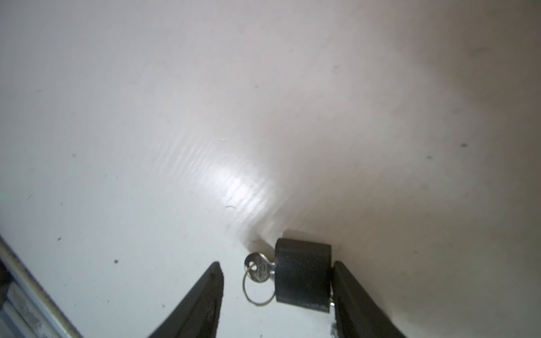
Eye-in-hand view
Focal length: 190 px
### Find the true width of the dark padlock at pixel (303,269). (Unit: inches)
Roughly 1.1 inches.

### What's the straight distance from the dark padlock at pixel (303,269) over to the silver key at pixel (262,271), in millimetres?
Estimated: 31 millimetres.

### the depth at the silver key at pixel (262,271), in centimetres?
Somewhere near 11.1 centimetres.

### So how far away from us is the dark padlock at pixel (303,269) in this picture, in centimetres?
Close to 9.2 centimetres.

